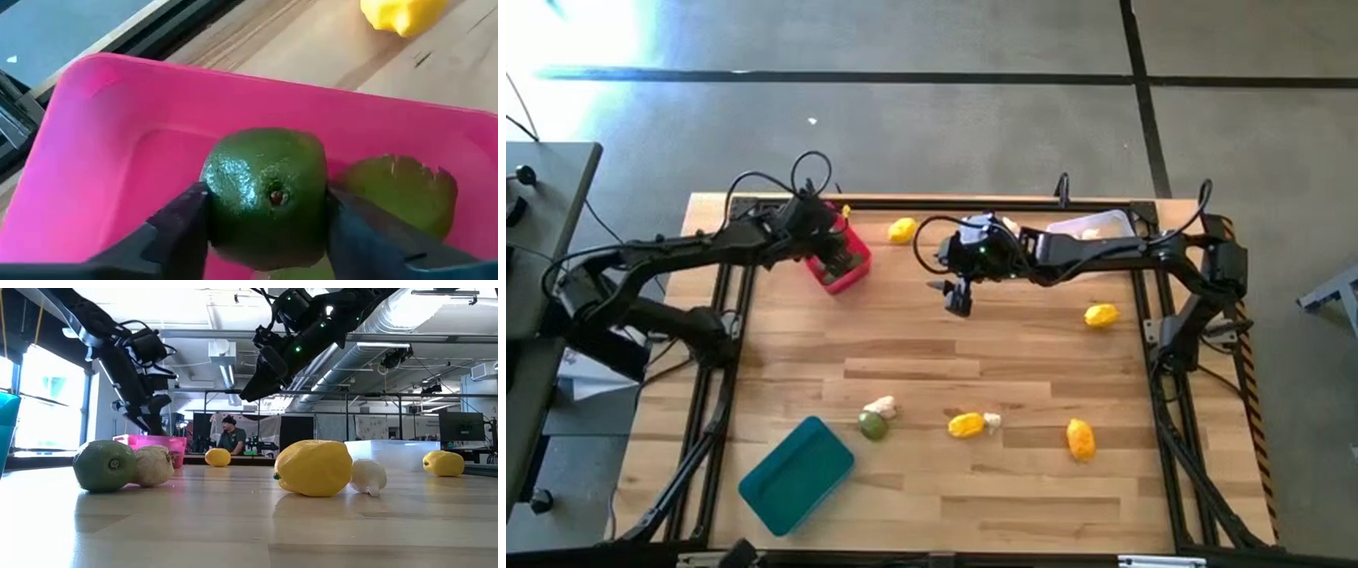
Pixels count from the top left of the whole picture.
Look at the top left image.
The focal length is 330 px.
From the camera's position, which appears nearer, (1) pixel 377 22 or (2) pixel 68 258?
(2) pixel 68 258

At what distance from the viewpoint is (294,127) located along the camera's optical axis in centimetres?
15.9

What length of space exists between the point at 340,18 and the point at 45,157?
185 millimetres

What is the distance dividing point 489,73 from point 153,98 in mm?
189

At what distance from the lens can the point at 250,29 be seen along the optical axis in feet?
0.705

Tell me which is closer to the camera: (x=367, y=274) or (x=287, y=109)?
(x=367, y=274)

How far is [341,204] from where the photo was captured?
88mm

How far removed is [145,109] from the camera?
0.585 feet

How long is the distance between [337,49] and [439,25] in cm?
6.4

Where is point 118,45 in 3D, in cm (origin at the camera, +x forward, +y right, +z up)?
(20.3, -8.2, 6.0)

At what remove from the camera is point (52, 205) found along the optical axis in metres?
0.145

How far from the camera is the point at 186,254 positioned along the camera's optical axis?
74 mm

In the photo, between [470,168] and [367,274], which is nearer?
[367,274]

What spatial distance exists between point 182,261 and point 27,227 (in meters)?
0.103

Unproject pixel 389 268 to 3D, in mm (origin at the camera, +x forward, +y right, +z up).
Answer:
(66, 28, -26)

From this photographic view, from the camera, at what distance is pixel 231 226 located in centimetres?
9.2

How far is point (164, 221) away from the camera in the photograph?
0.244 ft
